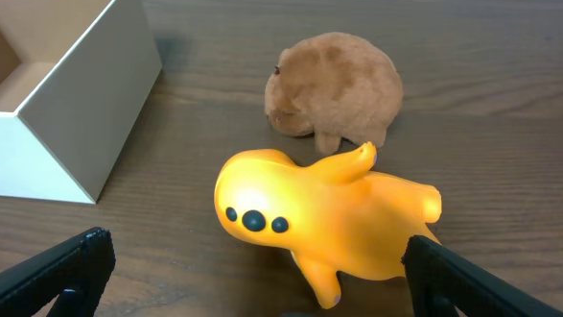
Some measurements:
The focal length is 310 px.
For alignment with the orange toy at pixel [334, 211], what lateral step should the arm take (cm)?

Right by 4.3 cm.

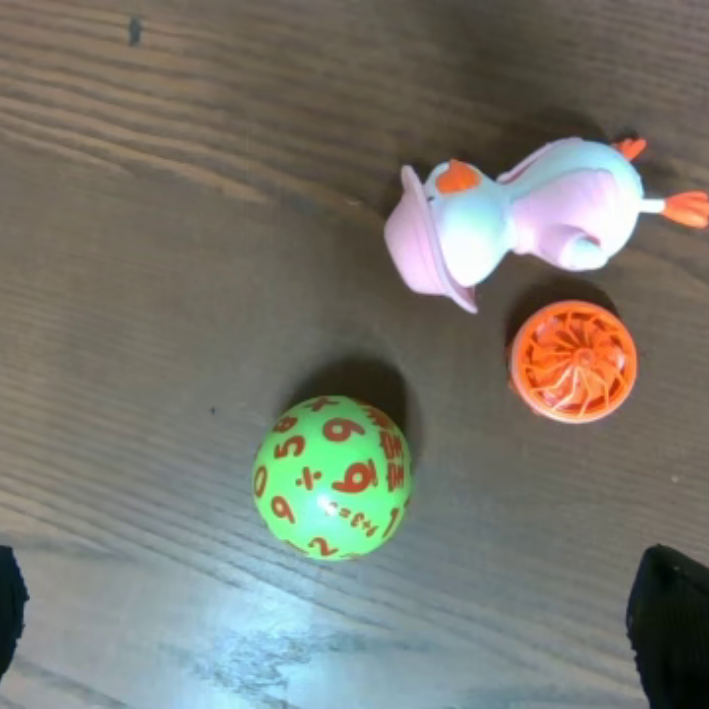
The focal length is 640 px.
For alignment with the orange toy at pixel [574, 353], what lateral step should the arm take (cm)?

Right by 11.0 cm.

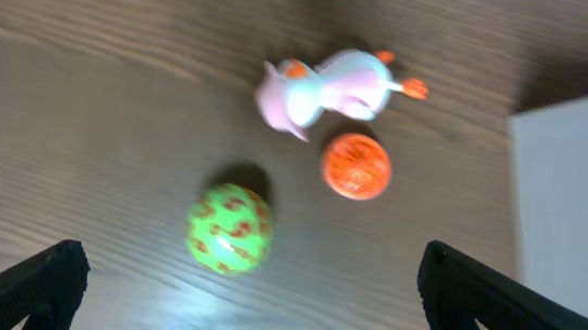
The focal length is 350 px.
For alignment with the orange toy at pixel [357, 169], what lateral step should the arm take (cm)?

Right by 9.0 cm.

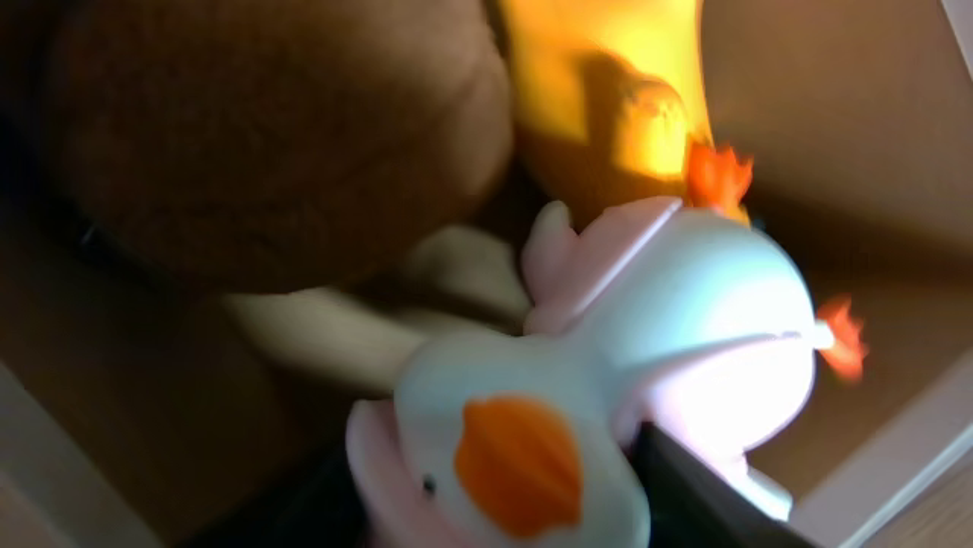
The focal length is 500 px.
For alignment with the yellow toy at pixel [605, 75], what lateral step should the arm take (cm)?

Right by 2.8 cm.

